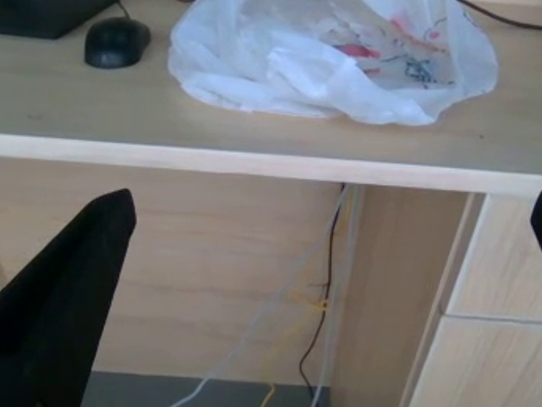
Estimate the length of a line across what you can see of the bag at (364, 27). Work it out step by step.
Physical size ≈ 29.1 cm
Endpoints: (179, 20), (481, 32)
Apparent size = √((481 - 179)² + (32 - 20)²) = 302 px
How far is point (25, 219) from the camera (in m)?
1.023
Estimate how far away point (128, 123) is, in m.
0.392
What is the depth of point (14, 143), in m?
0.369
